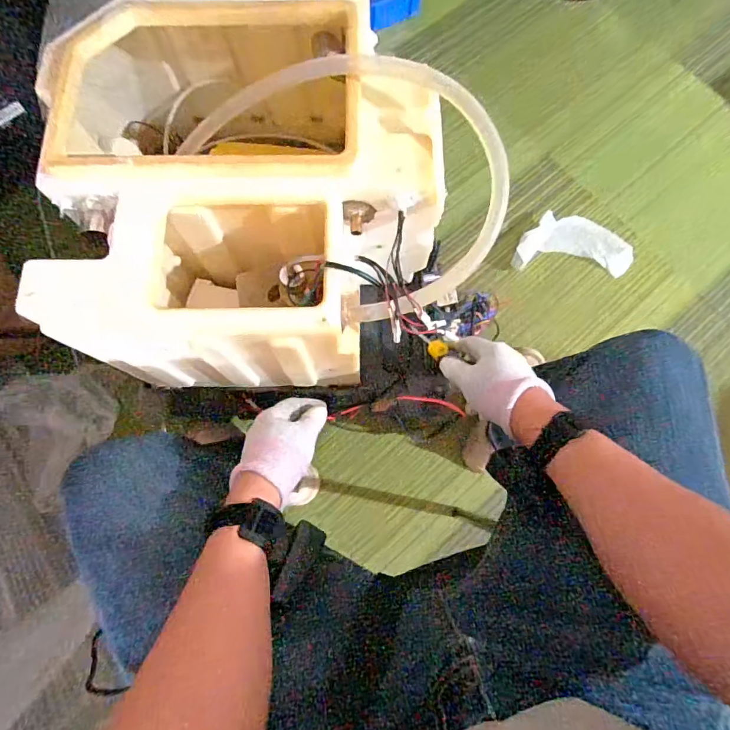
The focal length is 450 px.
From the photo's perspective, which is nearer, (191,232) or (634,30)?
(191,232)

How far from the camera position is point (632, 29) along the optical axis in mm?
1333

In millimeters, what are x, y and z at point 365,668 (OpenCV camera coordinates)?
(0, 243, 358)

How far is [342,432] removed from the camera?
925mm

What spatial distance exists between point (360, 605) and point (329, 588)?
3.1 centimetres

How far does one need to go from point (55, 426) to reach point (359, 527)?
0.673 metres

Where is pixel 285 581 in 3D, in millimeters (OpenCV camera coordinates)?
(-66, 182, 375)

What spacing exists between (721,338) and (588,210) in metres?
0.430

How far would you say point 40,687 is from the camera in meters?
0.576

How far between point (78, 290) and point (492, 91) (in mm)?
1246

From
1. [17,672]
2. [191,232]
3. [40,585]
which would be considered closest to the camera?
[191,232]

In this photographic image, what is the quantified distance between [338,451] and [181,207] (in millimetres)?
603

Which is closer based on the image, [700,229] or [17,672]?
[17,672]

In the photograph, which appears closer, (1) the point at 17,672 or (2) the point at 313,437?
(2) the point at 313,437

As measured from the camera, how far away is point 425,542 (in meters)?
0.911

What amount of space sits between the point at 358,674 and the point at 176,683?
13.8cm

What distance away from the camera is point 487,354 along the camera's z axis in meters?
0.459

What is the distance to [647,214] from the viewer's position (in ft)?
3.535

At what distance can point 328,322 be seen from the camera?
15.42 inches

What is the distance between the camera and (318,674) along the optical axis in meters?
0.343

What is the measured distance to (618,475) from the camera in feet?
1.200

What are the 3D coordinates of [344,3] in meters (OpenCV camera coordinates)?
(-0.022, -0.372, 0.461)

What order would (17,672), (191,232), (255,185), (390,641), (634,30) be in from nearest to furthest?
(390,641), (255,185), (191,232), (17,672), (634,30)
